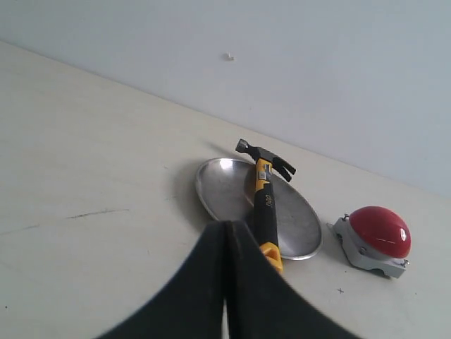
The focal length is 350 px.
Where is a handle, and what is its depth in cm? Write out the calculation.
Location: (265, 220)
Edge pixels: (253, 217), (275, 214)
Apparent size = √((275 − 253)² + (217 − 214)²) = 22 px
Actual size ≈ 2.6 cm
Depth = focal length × actual size ÷ apparent size = 350 × 2.6 ÷ 22 = 41.4 cm
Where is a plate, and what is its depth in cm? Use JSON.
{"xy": [224, 179], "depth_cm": 51.6}
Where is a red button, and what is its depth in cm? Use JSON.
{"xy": [381, 229], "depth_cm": 48.2}
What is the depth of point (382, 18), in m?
0.63
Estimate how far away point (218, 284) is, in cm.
8.2
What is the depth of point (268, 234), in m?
0.39
